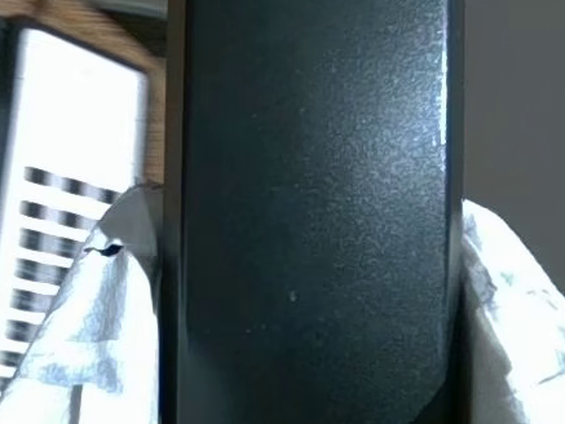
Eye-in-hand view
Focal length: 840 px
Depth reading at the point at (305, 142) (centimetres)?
9.2 cm
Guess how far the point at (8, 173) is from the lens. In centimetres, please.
42.3 cm
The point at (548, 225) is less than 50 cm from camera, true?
No
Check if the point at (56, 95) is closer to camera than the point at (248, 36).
No
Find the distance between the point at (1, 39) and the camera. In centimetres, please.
43.6 cm
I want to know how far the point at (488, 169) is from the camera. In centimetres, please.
95.5 cm
